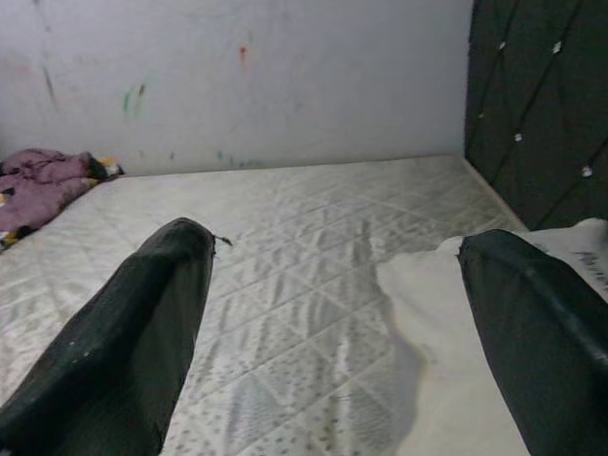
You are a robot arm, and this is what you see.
Nearer to camera: the surface at column 27, row 162, or the surface at column 238, row 377?
=> The surface at column 238, row 377
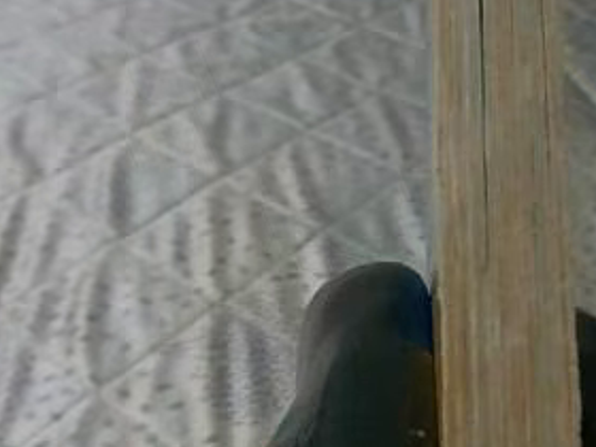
Nearer to camera: the surface at column 271, row 296, or the surface at column 518, row 303?
=> The surface at column 518, row 303
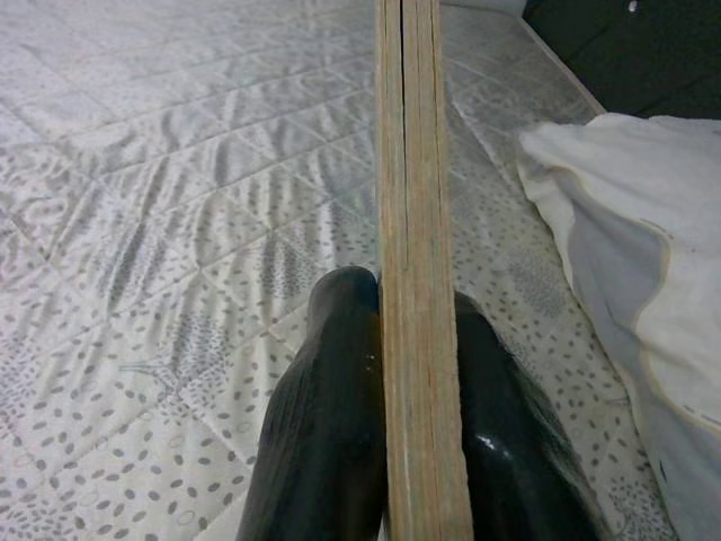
Nearer to camera: the surface at column 89, row 326, or the surface at column 602, row 107?
=> The surface at column 89, row 326
